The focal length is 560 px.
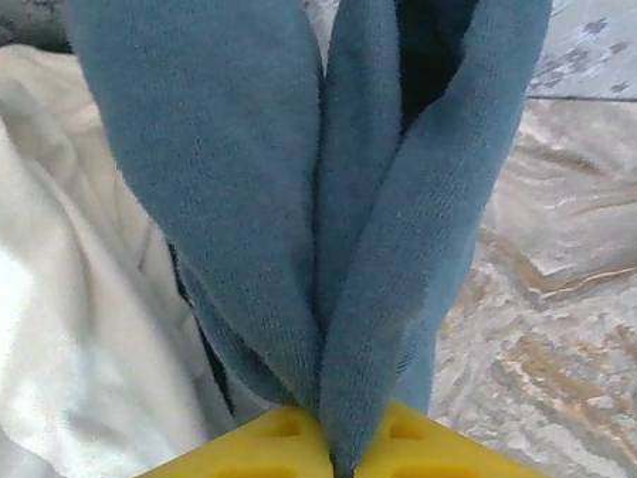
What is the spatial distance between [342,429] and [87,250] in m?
0.19

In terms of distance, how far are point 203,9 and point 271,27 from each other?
0.041 feet

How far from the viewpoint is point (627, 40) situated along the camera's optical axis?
32.0cm

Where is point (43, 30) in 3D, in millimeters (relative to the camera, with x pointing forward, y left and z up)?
(298, 147, 112)

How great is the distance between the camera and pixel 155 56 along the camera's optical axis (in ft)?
0.32

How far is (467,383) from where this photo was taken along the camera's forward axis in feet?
1.08

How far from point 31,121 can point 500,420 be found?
0.29 m

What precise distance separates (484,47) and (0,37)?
307mm

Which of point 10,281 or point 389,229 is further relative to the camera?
point 10,281

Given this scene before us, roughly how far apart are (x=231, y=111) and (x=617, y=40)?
311 mm

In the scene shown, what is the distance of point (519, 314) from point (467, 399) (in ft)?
0.21

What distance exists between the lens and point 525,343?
33.9cm

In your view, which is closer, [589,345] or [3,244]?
[3,244]

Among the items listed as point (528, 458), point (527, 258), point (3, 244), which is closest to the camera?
point (3, 244)

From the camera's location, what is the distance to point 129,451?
0.24 meters

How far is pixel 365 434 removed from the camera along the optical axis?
77 millimetres

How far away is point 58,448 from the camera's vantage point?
23.4cm

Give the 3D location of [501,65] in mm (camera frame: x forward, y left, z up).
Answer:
(80, -27, 25)

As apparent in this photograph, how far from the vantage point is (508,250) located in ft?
1.16

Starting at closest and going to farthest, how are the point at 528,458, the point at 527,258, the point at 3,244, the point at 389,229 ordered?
the point at 389,229, the point at 3,244, the point at 528,458, the point at 527,258

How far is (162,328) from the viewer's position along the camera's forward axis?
25.1 centimetres

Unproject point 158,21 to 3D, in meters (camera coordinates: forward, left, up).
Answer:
(0.098, 0.028, 0.038)
